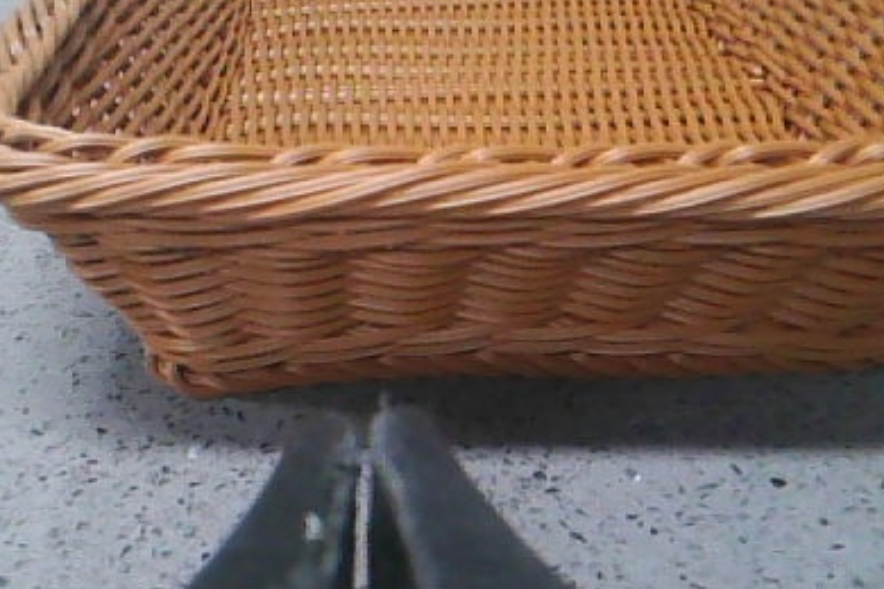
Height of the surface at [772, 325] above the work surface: 2cm
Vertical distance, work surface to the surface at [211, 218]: 6cm
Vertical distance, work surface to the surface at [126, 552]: 0cm
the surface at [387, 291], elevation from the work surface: 3cm
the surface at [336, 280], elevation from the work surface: 4cm
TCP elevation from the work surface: 6cm
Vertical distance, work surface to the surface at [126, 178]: 7cm
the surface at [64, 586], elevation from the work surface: 0cm
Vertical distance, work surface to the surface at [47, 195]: 7cm
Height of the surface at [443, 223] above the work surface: 6cm
